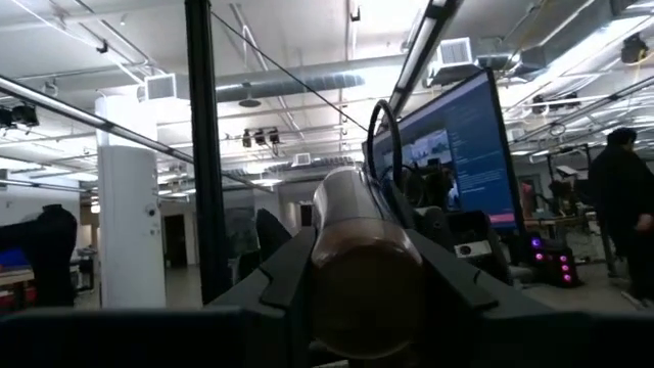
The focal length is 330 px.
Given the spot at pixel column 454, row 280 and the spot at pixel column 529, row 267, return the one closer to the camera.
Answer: the spot at pixel column 454, row 280
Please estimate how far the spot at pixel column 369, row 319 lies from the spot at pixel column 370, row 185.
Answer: 0.05 m
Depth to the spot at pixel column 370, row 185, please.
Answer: 0.12 m
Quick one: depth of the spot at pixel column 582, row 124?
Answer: 4.78 m
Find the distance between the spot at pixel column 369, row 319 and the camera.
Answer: 0.08 m
